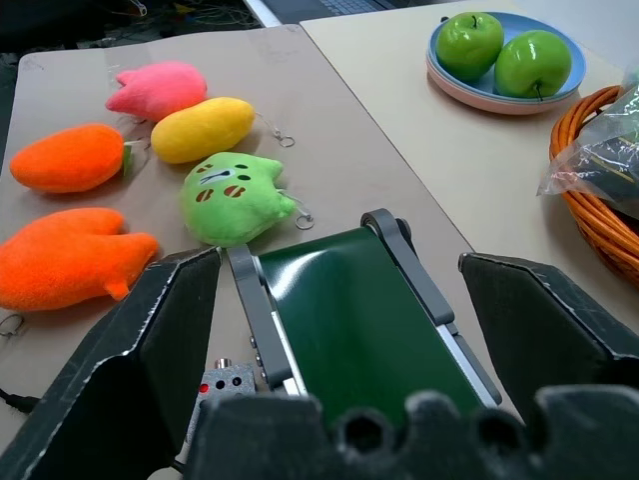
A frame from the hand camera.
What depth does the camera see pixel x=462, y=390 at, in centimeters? 19.1 cm from the camera.
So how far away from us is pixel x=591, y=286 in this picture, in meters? 0.300 m or so.
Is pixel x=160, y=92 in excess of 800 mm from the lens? nope
